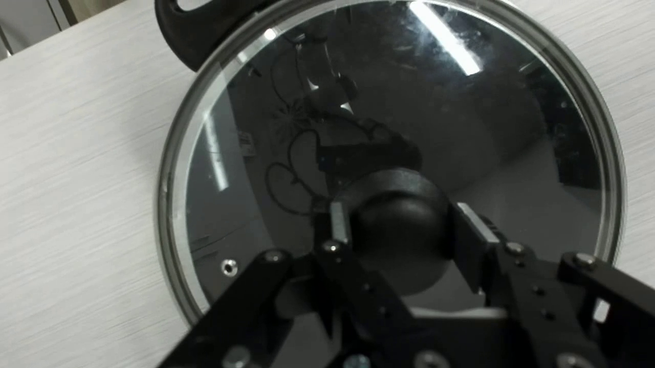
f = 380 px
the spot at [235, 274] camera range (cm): 22.3
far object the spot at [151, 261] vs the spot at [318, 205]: spot at [151, 261]
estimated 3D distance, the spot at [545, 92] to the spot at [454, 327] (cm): 16.0
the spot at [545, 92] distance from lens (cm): 20.0
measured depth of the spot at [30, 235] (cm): 34.0
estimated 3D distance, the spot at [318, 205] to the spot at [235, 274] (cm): 6.5
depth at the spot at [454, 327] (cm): 9.3
